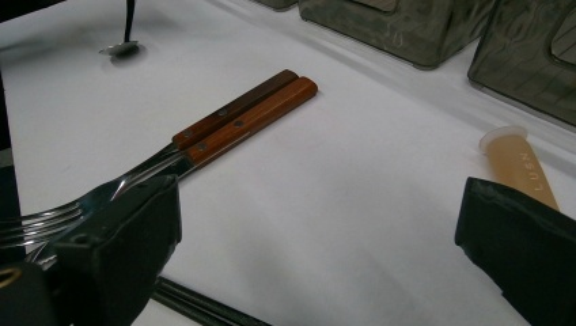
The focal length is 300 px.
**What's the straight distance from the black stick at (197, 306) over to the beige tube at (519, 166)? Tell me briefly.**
Roughly 160 millimetres in a straight line.

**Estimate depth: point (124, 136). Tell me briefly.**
The camera is 213 millimetres from point (124, 136).

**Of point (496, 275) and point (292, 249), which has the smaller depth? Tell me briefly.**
Point (496, 275) is closest.

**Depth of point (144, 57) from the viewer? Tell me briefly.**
About 289 millimetres.

